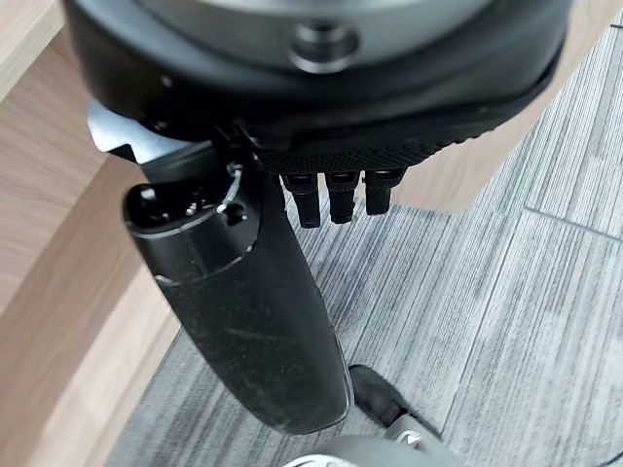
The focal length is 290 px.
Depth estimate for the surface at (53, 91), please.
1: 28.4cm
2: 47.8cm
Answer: 2
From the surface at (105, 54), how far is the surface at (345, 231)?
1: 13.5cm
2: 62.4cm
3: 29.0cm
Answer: 2
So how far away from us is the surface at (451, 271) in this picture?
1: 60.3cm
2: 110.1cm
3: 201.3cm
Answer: 1
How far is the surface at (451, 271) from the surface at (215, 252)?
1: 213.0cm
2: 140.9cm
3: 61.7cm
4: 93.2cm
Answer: 3
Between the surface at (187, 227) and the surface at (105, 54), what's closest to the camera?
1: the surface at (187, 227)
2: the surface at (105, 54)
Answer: 2
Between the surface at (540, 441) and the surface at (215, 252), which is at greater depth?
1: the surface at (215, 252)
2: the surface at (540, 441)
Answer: 2
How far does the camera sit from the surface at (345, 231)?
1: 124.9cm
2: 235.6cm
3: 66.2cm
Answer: 3
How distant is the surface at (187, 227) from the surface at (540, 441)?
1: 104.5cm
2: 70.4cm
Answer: 2
